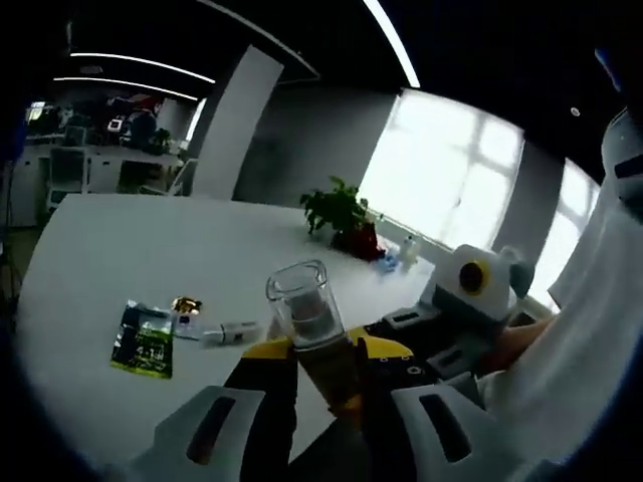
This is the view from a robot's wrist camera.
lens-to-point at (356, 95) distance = 2.53 meters
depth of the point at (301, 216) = 1.57 meters
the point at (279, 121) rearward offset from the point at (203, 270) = 2.73 meters
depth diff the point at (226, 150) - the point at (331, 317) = 2.45 meters
